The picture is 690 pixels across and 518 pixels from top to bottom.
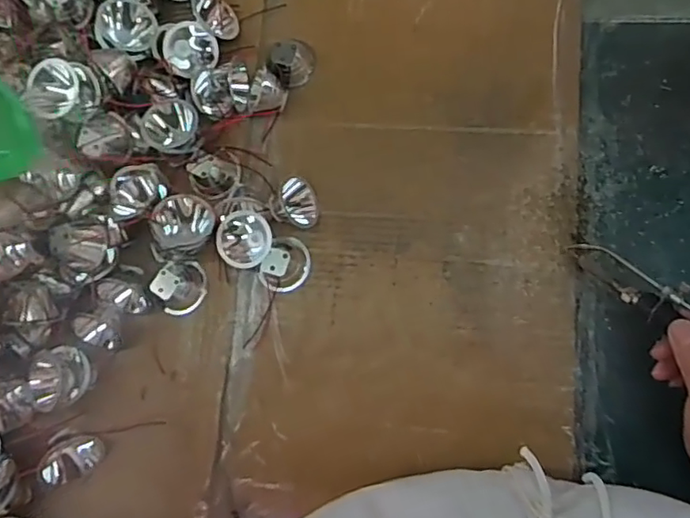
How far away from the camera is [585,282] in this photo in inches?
16.76

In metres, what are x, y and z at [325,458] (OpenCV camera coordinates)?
(-0.013, 0.142, 0.436)

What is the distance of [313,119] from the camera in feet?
1.627

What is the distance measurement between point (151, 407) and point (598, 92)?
1.378 feet

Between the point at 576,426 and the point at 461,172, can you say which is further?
the point at 461,172

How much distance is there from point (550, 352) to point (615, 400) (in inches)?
2.11

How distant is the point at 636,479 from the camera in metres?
0.390

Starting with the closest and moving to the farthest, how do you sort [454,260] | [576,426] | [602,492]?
[602,492], [576,426], [454,260]

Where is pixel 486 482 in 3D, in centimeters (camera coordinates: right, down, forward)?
(8.3, 13.1, 35.0)

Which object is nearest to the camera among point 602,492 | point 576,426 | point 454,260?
point 602,492

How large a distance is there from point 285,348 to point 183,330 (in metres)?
0.081

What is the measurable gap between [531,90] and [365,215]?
0.168 m

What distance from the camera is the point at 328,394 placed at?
45.2cm

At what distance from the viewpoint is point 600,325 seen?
16.48 inches

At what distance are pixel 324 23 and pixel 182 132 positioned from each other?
0.150 meters

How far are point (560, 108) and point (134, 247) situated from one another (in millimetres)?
349

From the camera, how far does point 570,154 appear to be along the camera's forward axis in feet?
1.453

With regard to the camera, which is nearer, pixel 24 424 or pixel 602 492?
pixel 602 492

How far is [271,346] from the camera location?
18.38 inches

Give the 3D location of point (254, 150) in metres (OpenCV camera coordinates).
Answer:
(-0.074, -0.091, 0.499)

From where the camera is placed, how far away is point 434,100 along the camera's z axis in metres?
0.477

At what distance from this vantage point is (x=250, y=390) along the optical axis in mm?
462

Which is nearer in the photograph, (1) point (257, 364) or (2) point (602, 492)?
(2) point (602, 492)
